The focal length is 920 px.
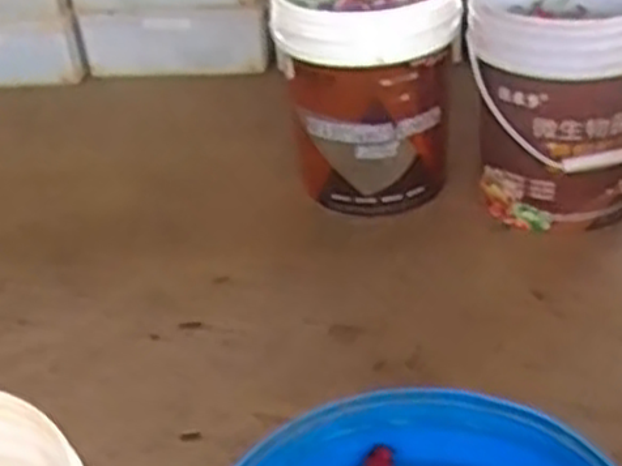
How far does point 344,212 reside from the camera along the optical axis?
1.565 m

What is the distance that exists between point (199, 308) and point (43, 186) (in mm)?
478

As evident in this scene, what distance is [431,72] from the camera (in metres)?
1.450

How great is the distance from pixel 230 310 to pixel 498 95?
523 millimetres

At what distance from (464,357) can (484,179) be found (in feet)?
1.288

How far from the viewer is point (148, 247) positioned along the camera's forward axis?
1.537 m

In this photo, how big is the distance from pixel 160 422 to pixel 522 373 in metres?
0.488

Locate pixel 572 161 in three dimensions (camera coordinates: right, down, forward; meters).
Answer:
(0.398, -0.109, 1.390)

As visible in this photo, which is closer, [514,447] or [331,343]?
[514,447]

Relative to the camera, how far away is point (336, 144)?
1504mm

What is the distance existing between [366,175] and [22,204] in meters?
0.622

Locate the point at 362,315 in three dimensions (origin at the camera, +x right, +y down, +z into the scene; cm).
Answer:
(7.5, 12.0, 133.6)

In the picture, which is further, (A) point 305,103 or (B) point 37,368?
(A) point 305,103

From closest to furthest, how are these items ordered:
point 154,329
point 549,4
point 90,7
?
point 154,329
point 549,4
point 90,7

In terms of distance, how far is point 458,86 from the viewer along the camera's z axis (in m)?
1.494

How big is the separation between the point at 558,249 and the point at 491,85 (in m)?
0.279

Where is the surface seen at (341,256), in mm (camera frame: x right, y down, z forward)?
(49, 38, 1465)

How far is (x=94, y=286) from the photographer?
1.458m

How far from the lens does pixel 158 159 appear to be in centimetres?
173.6

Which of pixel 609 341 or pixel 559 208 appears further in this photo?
pixel 559 208

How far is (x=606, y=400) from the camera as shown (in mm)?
1146

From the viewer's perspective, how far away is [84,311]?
1.402 meters

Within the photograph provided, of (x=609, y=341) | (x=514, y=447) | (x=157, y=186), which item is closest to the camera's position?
(x=514, y=447)
